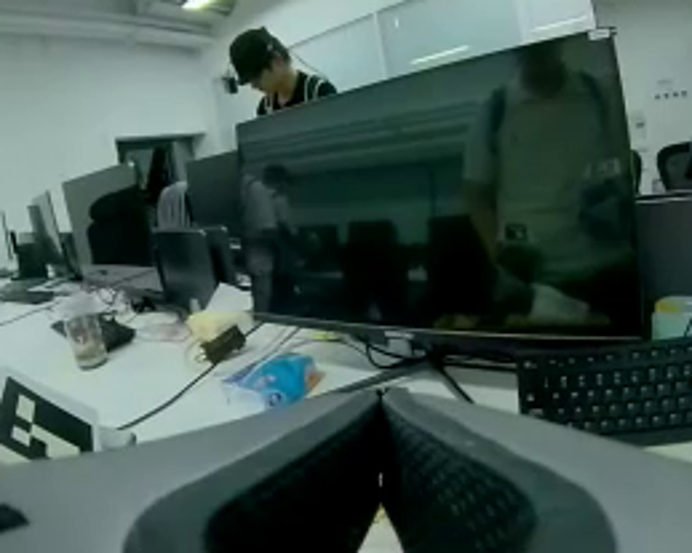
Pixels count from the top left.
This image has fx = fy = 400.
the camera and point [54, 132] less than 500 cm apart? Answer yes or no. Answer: yes
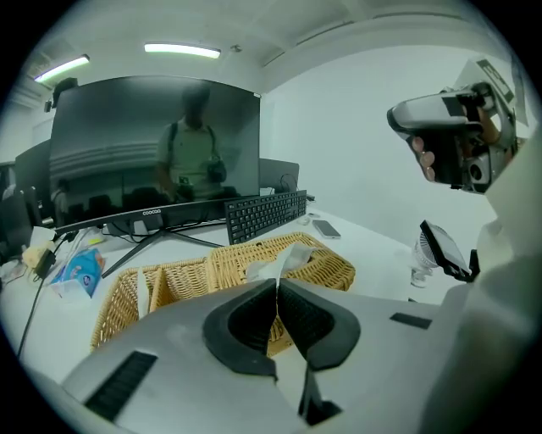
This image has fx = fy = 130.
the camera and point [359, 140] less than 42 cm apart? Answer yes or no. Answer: no
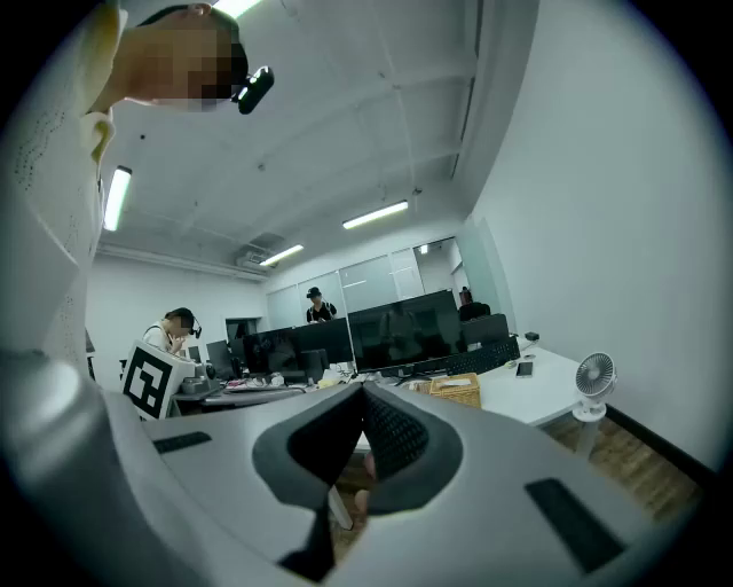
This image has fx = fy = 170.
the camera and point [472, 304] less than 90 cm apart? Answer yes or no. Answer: no
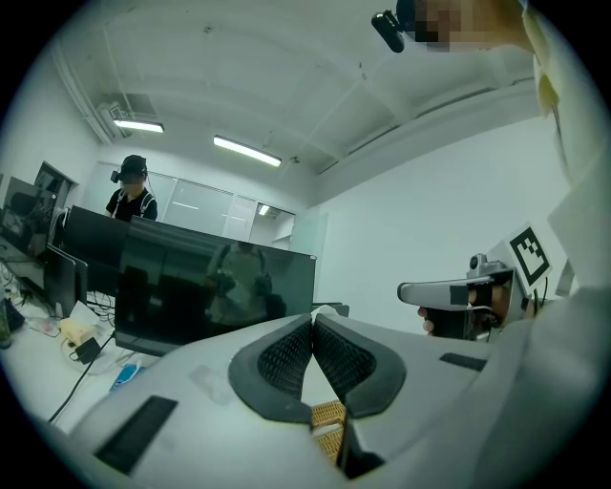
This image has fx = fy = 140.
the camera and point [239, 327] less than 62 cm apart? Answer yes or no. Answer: yes
